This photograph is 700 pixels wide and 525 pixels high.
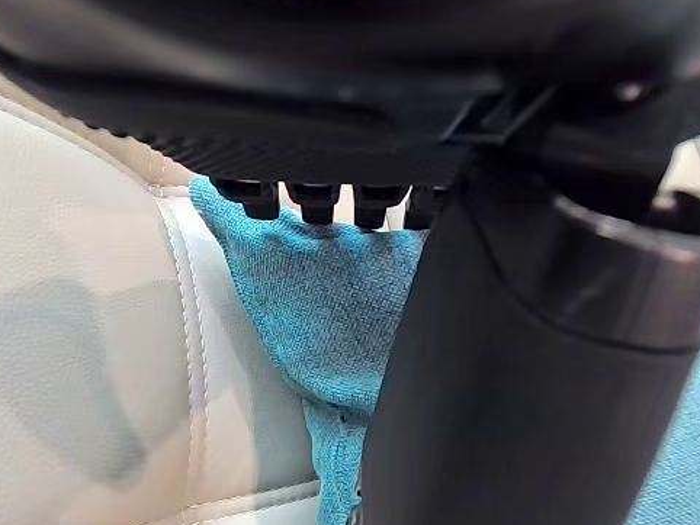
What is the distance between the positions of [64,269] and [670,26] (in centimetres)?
19.7

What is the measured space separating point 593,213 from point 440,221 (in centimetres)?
2.0

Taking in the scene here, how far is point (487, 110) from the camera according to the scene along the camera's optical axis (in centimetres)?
5.3

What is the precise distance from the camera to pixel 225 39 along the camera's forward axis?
4.6 cm

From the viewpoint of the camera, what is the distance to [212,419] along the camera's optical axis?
199 millimetres

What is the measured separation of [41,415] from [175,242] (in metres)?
0.097

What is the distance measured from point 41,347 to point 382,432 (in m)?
0.146

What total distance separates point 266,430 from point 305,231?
110 millimetres

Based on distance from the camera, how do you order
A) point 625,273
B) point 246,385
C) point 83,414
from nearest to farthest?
point 625,273, point 83,414, point 246,385

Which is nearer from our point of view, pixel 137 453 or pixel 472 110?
pixel 472 110

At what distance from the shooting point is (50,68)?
5.3cm

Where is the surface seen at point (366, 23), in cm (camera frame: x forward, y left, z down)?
(4.5, -0.2, -2.4)

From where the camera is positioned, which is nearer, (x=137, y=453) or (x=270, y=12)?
(x=270, y=12)

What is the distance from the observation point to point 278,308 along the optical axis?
18.9 cm

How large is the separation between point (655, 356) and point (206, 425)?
0.193 metres

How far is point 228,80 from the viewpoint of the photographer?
5.1 cm

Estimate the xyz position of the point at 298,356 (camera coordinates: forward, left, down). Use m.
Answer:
(0.184, 0.022, 0.041)

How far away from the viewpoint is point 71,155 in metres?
0.196

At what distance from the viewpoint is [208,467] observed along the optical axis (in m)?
0.190

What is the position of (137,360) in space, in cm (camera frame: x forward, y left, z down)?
(18.2, 9.0, 4.2)

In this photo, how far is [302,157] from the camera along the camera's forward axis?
0.245ft

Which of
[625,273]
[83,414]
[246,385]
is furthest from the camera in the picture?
[246,385]

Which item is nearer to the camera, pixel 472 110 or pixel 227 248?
pixel 472 110
